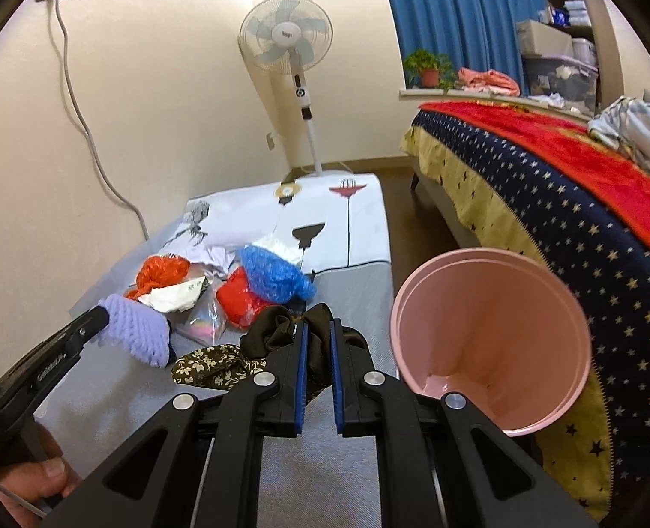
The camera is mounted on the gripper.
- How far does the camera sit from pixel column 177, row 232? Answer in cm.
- About 55.6 centimetres.
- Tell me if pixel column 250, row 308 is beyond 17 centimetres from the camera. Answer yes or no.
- Yes.
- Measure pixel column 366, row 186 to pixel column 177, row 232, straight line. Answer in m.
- About 0.448 metres.
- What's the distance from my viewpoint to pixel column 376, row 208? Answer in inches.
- About 17.3 inches.
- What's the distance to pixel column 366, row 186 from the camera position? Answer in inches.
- About 20.6 inches.
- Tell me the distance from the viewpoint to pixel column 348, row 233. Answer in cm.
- About 40.0 centimetres.
